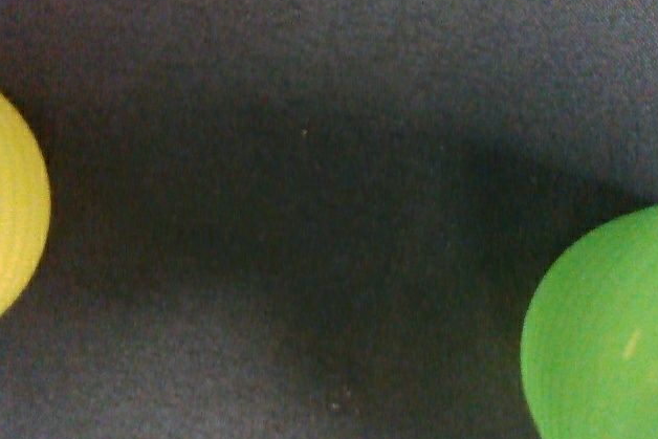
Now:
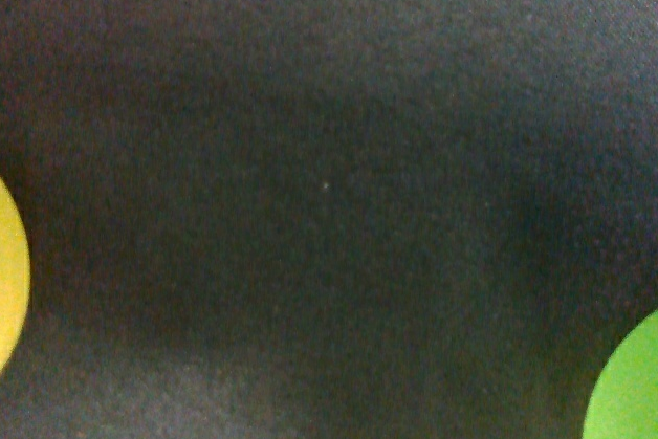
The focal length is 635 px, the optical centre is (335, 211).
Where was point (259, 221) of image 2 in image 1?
[247, 163]
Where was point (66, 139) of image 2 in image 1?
[81, 91]
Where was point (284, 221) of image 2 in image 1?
[269, 163]
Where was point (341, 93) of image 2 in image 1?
[317, 53]
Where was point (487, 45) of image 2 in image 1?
[442, 13]
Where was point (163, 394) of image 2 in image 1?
[164, 311]
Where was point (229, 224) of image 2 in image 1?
[222, 165]
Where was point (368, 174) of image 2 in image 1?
[341, 123]
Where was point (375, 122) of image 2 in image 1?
[347, 78]
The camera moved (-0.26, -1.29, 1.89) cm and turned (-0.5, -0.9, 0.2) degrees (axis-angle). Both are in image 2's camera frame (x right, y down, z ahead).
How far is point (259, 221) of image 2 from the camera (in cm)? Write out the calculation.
Same point in image 1: (247, 163)
Lens distortion: small
With the camera's turn undone = (247, 163) rotated by (0.5, 0.9, -0.2) degrees = (257, 158)
Disparity in y = 158 - 221 = -63 px
Pixels from centre = 158 - 211 = -53 px
Depth = (focal length · move down - pixels from centre · move ahead) / disparity = (635 · (-1.29) - (-53) · 1.89) / (-63) = (-819.15 - (-100.17)) / (-63) = -718.98 / (-63) = 11.4 cm
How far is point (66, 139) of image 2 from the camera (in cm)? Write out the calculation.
Same point in image 1: (81, 91)
Lens distortion: small
With the camera's turn undone = (81, 91) rotated by (0.5, 0.9, -0.2) degrees = (92, 87)
Disparity in y = 87 - 139 = -52 px
Pixels from centre = 87 - 211 = -124 px
Depth = (focal length · move down - pixels from centre · move ahead) / disparity = (635 · (-1.29) - (-124) · 1.89) / (-52) = (-819.15 - (-234.36)) / (-52) = -584.79 / (-52) = 11.2 cm
